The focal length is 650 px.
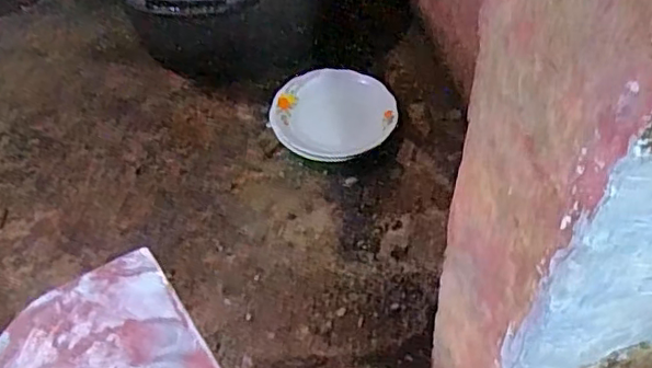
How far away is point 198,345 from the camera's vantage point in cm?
26.8

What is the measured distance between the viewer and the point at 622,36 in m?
0.236

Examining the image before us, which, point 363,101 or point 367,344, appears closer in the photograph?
point 367,344

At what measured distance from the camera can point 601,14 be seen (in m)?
0.246

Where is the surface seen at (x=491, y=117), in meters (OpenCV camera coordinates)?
(0.096, -0.038, 0.371)

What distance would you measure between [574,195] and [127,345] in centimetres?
20.9

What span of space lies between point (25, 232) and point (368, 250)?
0.511 metres

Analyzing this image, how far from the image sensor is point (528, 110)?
0.323 meters

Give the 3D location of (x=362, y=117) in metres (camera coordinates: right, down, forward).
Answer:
(0.062, -0.113, 1.104)

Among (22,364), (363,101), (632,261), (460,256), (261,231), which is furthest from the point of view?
(363,101)

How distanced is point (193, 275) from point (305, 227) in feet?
0.598

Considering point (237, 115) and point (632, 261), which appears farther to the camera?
point (237, 115)

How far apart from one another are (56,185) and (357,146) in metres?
0.487

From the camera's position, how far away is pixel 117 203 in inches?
40.83

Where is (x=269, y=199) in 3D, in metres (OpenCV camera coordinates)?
(-0.090, 0.025, 1.043)

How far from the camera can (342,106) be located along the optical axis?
111.4 centimetres

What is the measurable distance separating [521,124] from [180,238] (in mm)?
744

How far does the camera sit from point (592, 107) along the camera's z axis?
0.268 metres

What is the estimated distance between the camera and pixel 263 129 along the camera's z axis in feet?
3.821

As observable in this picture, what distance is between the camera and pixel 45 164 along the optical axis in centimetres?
110.0

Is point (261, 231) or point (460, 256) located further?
point (261, 231)

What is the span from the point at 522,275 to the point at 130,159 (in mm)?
855

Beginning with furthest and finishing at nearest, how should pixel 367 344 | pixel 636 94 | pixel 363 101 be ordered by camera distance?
pixel 363 101, pixel 367 344, pixel 636 94
